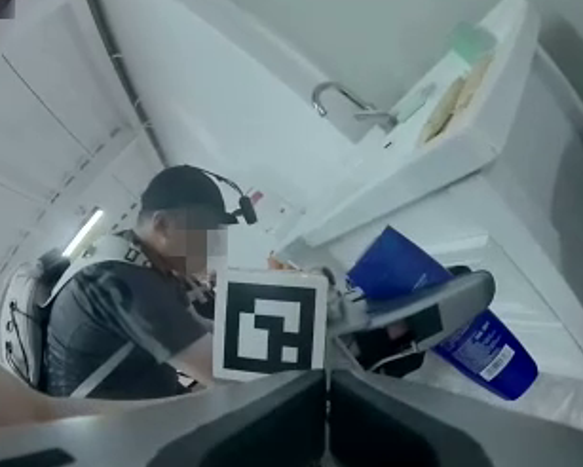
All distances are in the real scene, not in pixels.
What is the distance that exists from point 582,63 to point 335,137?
877mm

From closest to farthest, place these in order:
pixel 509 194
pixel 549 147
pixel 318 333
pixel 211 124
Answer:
pixel 318 333
pixel 509 194
pixel 549 147
pixel 211 124

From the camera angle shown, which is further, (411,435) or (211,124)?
(211,124)

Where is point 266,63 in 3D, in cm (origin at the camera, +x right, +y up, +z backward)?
(-11.4, 68.0, -105.4)

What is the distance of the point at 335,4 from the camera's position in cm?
80.7

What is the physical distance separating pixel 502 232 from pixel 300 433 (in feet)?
1.145

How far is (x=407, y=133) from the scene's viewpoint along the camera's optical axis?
2.218 ft

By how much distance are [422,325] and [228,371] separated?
128 millimetres

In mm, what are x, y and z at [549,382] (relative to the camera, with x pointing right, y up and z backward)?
(728, -448, -580)

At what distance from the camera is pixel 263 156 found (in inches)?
66.18

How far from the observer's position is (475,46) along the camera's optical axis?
447 mm

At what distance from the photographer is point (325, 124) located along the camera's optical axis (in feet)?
3.602

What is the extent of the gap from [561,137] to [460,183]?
331 millimetres

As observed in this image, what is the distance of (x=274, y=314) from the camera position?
0.158 m

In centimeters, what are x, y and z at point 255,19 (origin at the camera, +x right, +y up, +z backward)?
(-18.0, 91.6, -106.9)

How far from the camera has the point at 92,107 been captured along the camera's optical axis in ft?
7.185

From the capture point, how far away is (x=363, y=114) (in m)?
0.795

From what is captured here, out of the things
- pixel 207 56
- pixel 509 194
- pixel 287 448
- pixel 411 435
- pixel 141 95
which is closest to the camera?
pixel 411 435

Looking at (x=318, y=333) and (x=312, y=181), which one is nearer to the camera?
(x=318, y=333)

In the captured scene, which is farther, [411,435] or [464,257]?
[464,257]

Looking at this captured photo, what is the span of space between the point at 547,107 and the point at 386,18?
0.593m

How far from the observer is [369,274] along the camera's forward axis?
0.202m

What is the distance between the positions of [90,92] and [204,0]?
1.647 metres
